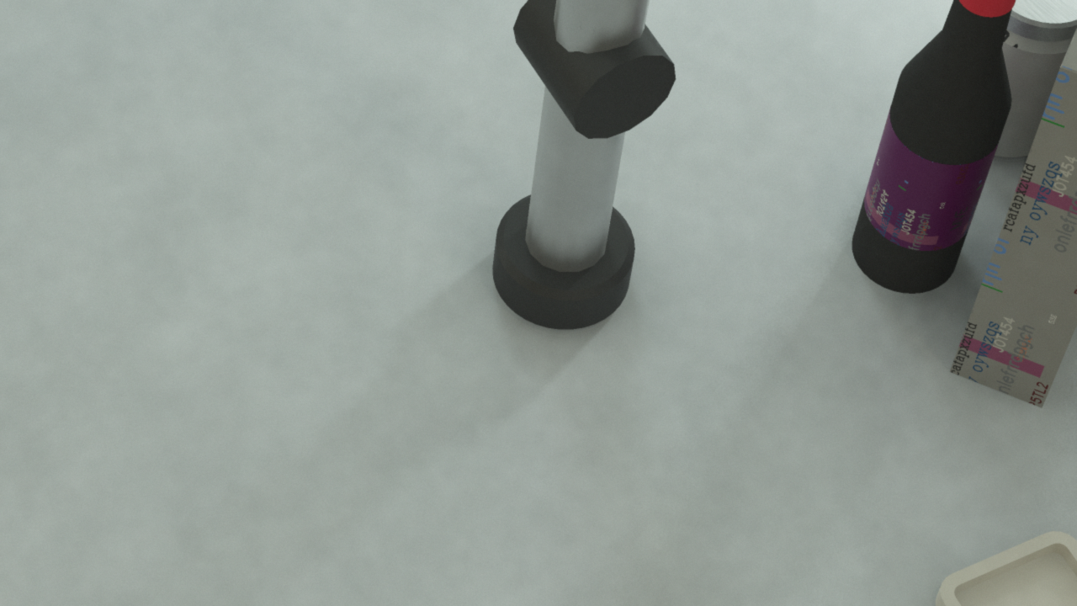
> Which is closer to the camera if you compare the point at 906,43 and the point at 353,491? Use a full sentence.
Of the point at 353,491 and the point at 906,43, the one nearer the lens is the point at 353,491.
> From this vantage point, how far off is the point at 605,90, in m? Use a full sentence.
The distance from the camera to the point at 605,90 is 1.33 metres.
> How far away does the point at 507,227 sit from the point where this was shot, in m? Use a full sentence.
Measured from the camera, the point at 507,227 is 1.48 metres away.
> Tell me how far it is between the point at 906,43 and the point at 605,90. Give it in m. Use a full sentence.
Going straight from the point at 906,43 to the point at 605,90 covers 0.36 metres.
